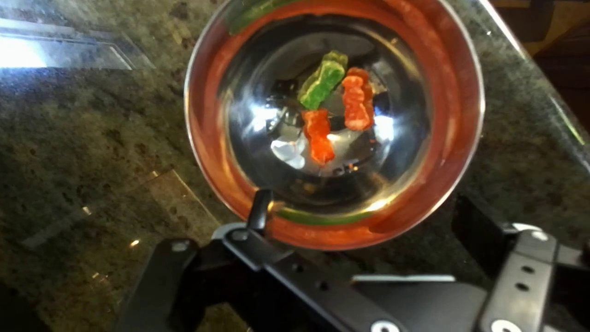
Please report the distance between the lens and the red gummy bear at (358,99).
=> 18.6 cm
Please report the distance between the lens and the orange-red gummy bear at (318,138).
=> 19.4 cm
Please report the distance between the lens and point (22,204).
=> 25.8 cm
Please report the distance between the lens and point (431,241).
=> 21.0 cm
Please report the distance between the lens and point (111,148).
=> 23.1 cm
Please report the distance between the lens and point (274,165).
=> 19.7 cm
